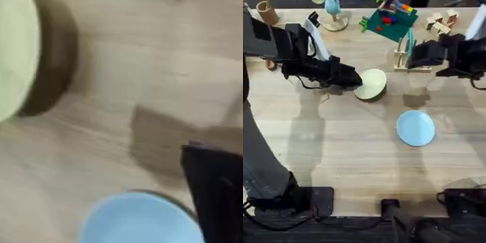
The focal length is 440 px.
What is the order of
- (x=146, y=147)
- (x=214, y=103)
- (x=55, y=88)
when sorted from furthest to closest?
(x=55, y=88) → (x=146, y=147) → (x=214, y=103)

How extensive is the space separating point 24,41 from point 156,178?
146mm

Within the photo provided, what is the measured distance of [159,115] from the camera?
0.33m

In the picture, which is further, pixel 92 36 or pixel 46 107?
pixel 46 107

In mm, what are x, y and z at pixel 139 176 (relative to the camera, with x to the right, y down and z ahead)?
(13, 42, 338)

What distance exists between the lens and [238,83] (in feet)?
0.99

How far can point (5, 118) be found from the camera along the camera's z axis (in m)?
0.34

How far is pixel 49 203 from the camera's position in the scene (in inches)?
14.77

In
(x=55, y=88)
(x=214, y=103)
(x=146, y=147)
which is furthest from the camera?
(x=55, y=88)

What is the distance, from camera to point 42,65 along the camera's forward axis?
36.2 cm

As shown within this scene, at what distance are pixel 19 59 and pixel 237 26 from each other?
0.532 feet

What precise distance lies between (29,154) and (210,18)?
187mm

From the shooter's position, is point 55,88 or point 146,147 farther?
point 55,88

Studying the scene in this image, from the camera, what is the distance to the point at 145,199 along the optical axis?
0.33 m

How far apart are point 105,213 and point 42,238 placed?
74 mm

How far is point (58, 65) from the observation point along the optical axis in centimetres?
35.6

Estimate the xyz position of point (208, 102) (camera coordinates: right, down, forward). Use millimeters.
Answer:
(60, -13, 310)

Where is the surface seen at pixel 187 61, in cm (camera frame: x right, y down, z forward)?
(4.6, -4.2, 31.3)

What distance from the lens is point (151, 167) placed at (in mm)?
333

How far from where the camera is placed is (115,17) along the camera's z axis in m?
0.33

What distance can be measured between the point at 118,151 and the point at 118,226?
60 millimetres

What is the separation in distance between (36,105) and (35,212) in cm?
9.5
